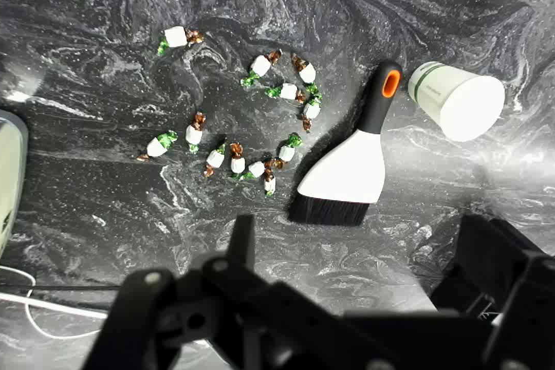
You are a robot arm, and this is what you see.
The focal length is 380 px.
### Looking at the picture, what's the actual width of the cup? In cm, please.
~8.4 cm

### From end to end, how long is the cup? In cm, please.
~12.3 cm

